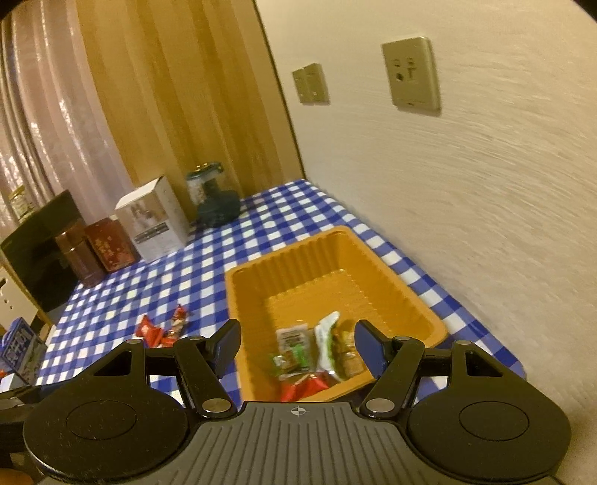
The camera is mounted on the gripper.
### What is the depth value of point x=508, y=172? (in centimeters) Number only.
19.6

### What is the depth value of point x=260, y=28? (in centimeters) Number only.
60.4

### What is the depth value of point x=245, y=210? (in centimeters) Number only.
79.3

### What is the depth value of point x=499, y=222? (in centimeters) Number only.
23.3

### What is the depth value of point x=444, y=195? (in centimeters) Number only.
30.7

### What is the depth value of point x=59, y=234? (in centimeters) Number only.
61.6

